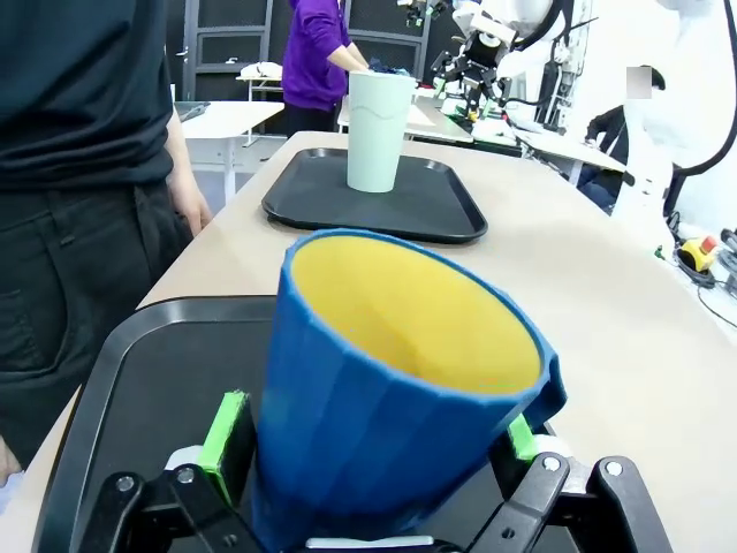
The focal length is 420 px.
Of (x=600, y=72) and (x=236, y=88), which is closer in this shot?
(x=600, y=72)

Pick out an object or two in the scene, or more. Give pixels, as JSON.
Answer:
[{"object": "blue cup", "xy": [392, 393]}]

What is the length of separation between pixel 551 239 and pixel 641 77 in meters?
0.559

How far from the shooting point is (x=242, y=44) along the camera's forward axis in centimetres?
402.0

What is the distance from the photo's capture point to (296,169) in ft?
1.967

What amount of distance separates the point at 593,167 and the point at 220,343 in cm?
230.5

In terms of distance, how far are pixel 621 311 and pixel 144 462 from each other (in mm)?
409

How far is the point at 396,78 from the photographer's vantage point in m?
0.473

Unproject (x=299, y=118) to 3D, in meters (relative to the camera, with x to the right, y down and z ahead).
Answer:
(-0.288, -0.707, 1.673)

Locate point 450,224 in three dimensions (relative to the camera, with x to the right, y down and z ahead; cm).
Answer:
(9.8, -7.0, 48.0)

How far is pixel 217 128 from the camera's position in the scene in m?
0.927

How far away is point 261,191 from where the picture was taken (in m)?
0.508

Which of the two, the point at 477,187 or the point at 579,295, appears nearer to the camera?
the point at 579,295

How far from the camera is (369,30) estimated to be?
3.988 metres

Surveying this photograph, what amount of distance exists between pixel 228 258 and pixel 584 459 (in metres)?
0.319

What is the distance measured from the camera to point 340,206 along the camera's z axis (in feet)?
1.587

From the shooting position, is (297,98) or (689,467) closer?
(689,467)

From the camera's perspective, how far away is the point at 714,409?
0.242 m
